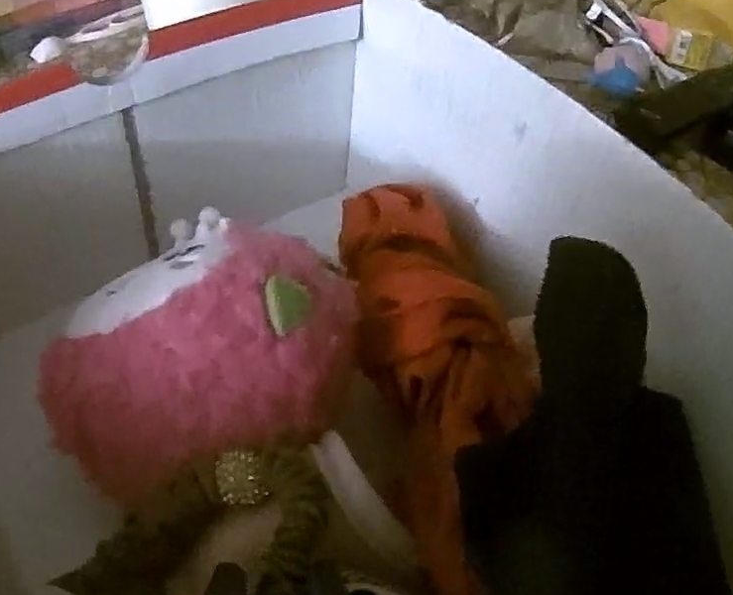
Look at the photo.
From where the picture was taken, the surface at (515,75) is about 228 mm away.
The depth of the surface at (582,117) is 211 mm.
Along the camera's viewing axis, the surface at (155,293) is 190 mm out.
The nearer to the camera, of the surface at (684,407) and the surface at (303,88), is the surface at (684,407).
